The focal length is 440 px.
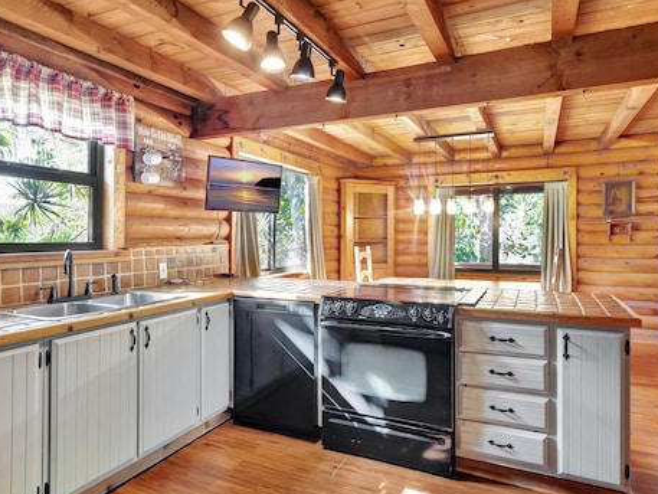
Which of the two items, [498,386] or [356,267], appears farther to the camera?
[356,267]

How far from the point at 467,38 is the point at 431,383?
203cm

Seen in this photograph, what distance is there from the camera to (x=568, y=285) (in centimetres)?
560

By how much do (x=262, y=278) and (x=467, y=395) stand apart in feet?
6.76

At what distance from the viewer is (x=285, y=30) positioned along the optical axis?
2615 millimetres

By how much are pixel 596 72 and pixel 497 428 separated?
2.02 metres

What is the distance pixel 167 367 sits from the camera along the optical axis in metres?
2.57

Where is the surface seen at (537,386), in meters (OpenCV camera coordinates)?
(1.08, 0.72, 2.31)

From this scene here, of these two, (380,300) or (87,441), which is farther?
(380,300)

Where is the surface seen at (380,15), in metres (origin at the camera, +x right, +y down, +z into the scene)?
(0.28, -1.26, 2.37)

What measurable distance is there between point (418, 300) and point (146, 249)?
1997 millimetres

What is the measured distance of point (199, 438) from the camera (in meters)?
2.89

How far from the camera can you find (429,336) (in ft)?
8.09

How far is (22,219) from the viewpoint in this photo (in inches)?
101

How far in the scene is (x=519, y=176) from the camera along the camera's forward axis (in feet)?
19.3

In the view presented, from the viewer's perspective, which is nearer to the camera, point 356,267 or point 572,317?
point 572,317

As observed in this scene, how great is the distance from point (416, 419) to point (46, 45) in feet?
9.76

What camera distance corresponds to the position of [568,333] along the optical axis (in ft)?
7.31

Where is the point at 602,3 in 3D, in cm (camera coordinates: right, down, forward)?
(140, -125, 223)

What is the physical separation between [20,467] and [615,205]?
6.15 m

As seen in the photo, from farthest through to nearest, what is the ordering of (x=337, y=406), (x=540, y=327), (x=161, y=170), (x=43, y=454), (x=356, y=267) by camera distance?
(x=356, y=267) → (x=161, y=170) → (x=337, y=406) → (x=540, y=327) → (x=43, y=454)

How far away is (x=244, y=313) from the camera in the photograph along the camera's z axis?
305 cm

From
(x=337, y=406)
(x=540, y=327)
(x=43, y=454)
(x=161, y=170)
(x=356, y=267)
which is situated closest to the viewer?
(x=43, y=454)
